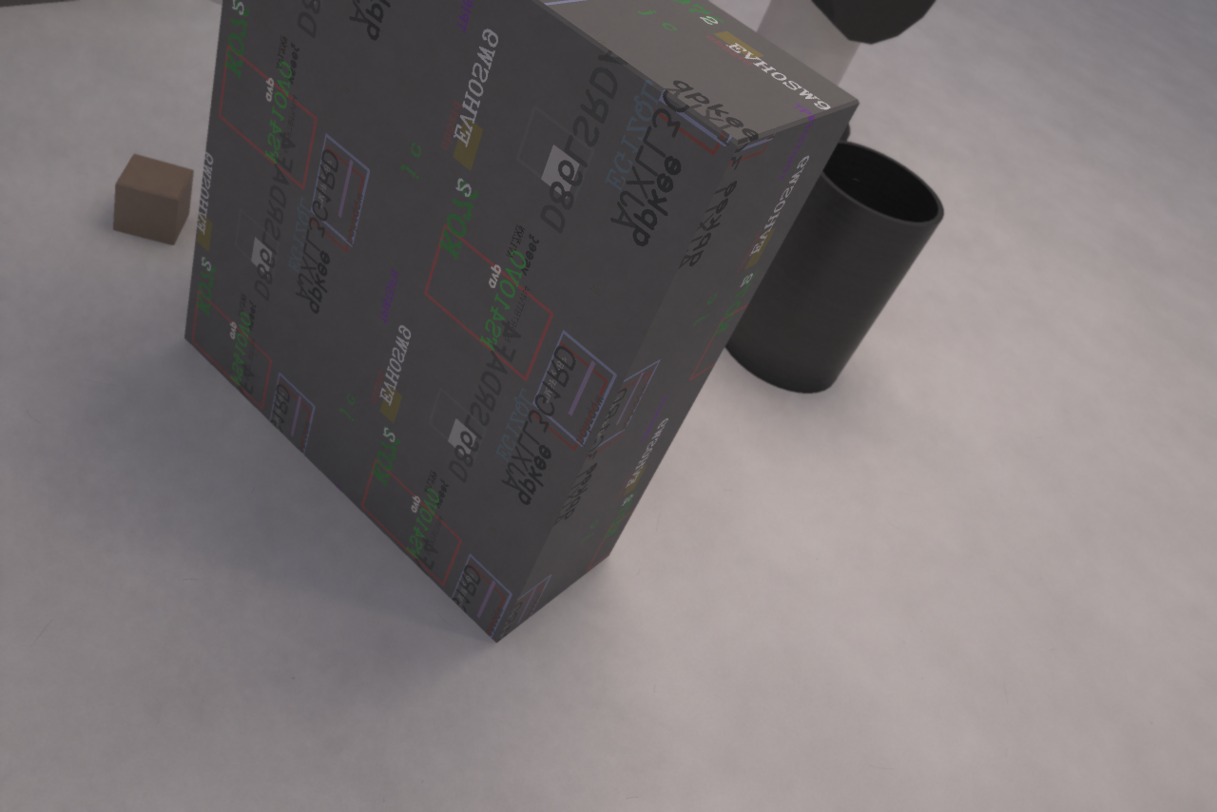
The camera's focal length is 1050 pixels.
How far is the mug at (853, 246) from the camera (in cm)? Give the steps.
Actual span ≈ 12.4 cm
Edge pixels: (775, 386), (900, 163)
Apparent span = sqrt((900 - 775)^2 + (386 - 163)^2) = 256 px
Depth = focal length * actual span / apparent span = 1050 * 12.4 / 256 = 50.9 cm
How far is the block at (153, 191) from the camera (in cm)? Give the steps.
Actual span ≈ 3.3 cm
Edge pixels: (142, 237), (161, 162)
Apparent span = sqrt((161 - 142)^2 + (237 - 162)^2) = 77 px
Depth = focal length * actual span / apparent span = 1050 * 3.3 / 77 = 45.0 cm
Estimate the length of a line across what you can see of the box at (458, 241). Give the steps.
Actual span ≈ 18.3 cm
Edge pixels: (211, 105), (706, 379)
Apparent span = sqrt((706 - 211)^2 + (379 - 105)^2) = 566 px
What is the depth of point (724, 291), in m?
0.294
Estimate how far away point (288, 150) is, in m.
0.325
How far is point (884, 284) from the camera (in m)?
0.485
